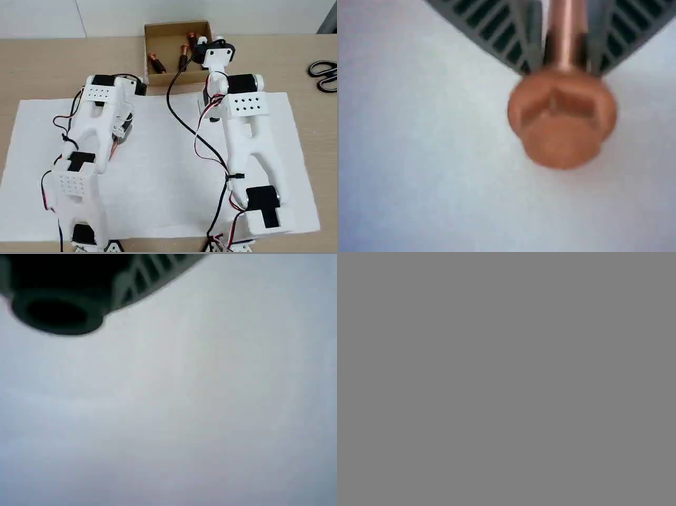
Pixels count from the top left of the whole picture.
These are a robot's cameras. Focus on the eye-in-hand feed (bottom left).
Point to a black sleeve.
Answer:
(57,312)

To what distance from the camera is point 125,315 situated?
0.222m

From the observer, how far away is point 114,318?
0.733ft

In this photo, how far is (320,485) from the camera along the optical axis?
0.240 meters

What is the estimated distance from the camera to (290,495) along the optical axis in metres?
0.242
